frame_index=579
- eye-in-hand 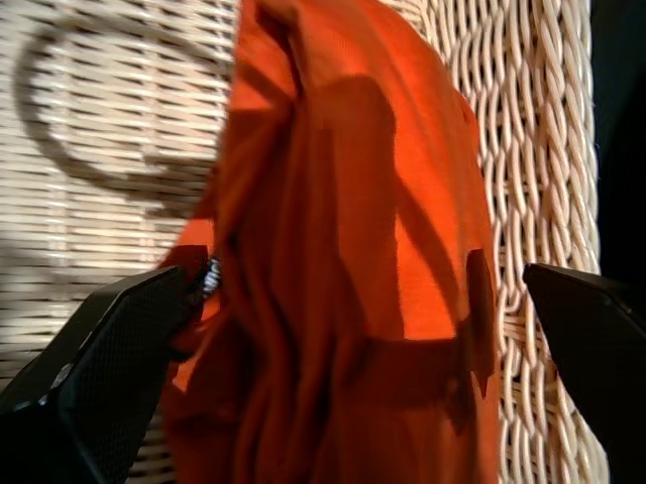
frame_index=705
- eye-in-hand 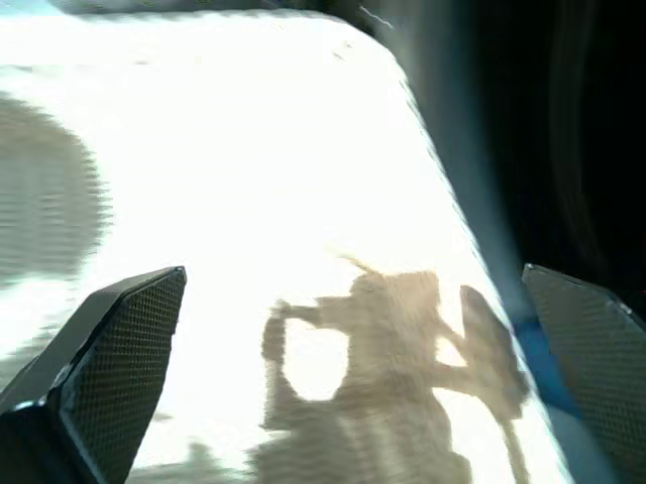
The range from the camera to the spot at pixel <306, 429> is 18.5 cm.
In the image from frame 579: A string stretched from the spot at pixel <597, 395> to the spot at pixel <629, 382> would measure 1.1 cm.
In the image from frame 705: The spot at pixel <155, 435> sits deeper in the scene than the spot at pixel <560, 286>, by 7.8 cm.
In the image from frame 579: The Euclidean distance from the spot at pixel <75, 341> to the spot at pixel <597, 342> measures 10.0 cm.
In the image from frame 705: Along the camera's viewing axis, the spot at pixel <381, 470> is 18.0 cm out.
